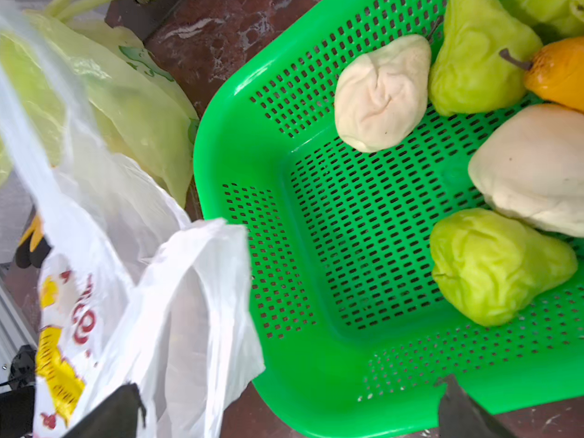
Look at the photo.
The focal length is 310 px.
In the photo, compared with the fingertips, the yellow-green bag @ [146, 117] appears higher.
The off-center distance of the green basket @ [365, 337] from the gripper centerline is 7 centimeters to the right.
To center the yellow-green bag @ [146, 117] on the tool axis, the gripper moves 14 centimeters to the left and 3 centimeters up.
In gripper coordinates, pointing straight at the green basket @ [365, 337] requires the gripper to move down.
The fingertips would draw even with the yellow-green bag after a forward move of 26 centimeters.
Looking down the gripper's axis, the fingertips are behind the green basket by 14 centimeters.
